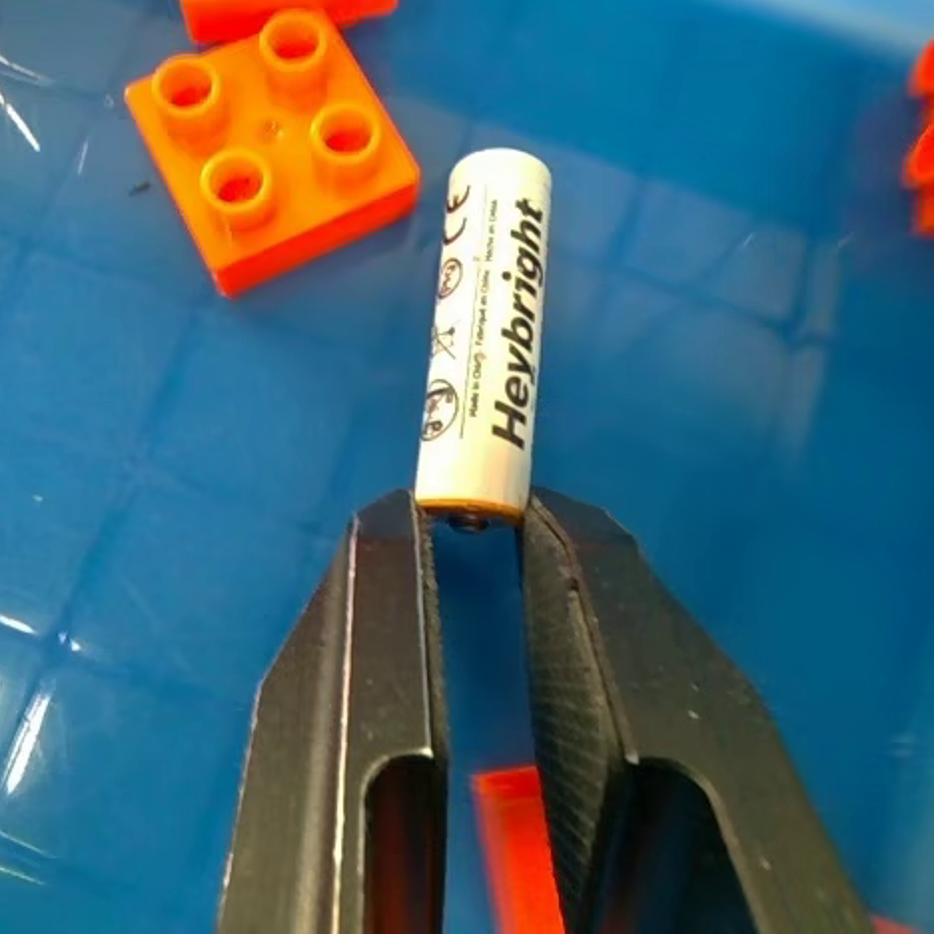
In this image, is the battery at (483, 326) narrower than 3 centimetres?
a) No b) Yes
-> b
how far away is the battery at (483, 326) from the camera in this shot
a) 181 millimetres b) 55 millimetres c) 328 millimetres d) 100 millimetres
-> d
